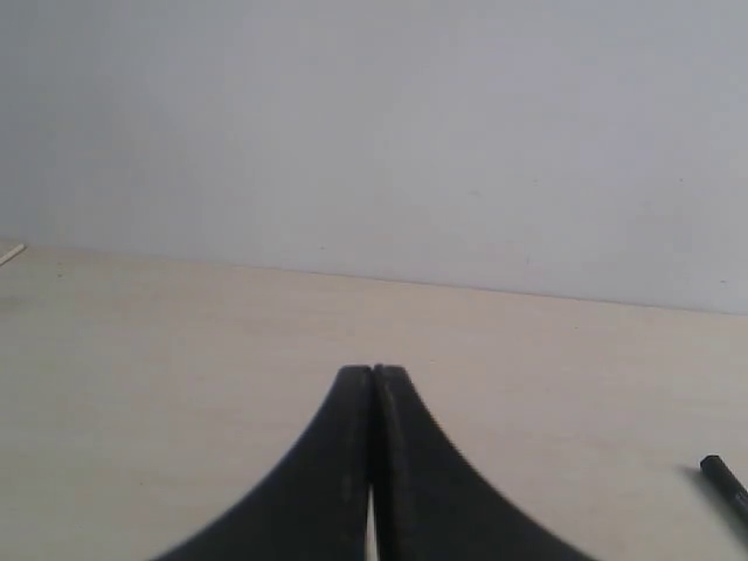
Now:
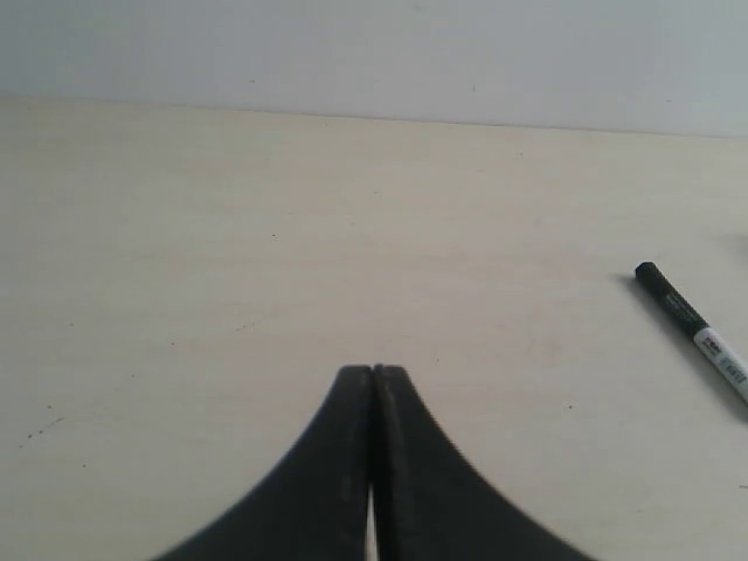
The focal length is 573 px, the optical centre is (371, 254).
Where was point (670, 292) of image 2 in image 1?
[738, 491]
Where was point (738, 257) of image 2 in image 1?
out of view
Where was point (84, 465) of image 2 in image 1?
out of view
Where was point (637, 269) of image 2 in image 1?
[702, 462]
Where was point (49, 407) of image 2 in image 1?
out of view
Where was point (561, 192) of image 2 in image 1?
[619, 370]
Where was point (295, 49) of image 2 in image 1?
[363, 223]
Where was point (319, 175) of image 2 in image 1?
[379, 340]
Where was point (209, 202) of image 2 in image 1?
[276, 363]
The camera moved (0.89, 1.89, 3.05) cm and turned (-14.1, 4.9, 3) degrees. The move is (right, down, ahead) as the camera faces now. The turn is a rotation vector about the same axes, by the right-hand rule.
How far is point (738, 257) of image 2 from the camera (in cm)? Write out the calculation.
Match in image 1: out of view, so can't triangulate
Depth ≈ 49.3 cm
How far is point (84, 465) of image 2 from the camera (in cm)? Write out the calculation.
Match in image 1: out of view, so can't triangulate
Depth ≈ 28.5 cm
